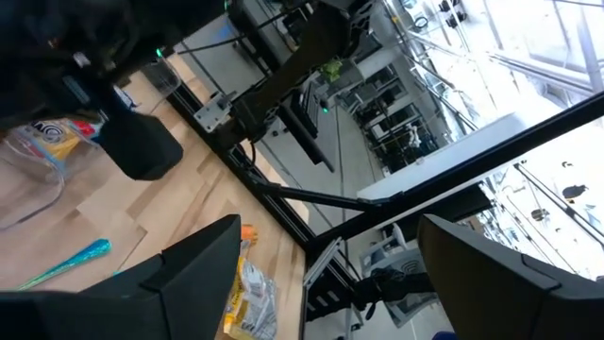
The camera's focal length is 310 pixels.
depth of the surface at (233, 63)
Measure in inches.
Close to 128.6 inches.
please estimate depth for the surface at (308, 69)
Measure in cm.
Approximately 51.3 centimetres.
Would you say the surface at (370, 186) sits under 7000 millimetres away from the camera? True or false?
true
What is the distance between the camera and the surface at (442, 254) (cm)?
That's 9.1 centimetres.
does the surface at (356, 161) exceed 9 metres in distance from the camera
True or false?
false
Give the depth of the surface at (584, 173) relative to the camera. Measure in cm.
Around 356.8 centimetres.
